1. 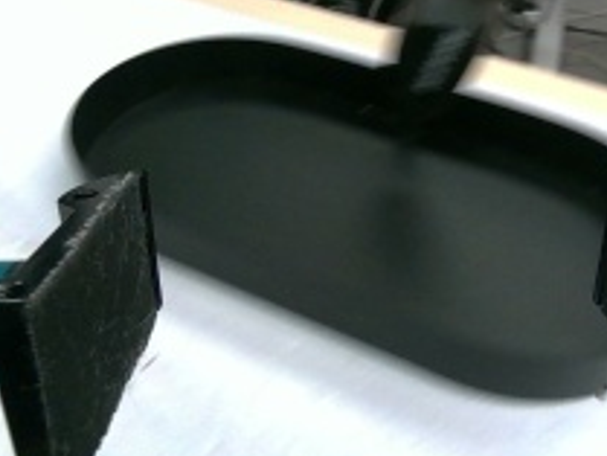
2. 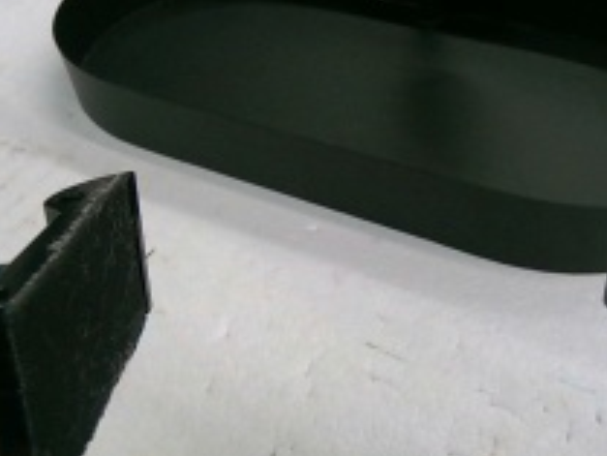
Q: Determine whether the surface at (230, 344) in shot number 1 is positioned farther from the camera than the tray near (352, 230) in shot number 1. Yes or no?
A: no
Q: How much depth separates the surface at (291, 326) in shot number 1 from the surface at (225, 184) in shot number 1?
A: My estimate is 64 mm.
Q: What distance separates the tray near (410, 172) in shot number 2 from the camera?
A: The camera is 200 mm from the tray near (410, 172) in shot number 2.
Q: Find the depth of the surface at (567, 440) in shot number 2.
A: 161 mm from the camera.
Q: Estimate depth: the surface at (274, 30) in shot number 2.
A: The surface at (274, 30) in shot number 2 sits about 322 mm away.
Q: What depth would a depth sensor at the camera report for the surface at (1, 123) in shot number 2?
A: Close to 277 mm.
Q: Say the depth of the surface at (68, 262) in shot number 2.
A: 83 mm.
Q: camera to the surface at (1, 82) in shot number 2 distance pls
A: Somewhere near 302 mm.
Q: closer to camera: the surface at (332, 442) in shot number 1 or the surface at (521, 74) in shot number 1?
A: It looks like the surface at (332, 442) in shot number 1 is nearer.
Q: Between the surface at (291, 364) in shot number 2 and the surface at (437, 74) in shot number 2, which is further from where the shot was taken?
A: It's the surface at (437, 74) in shot number 2.
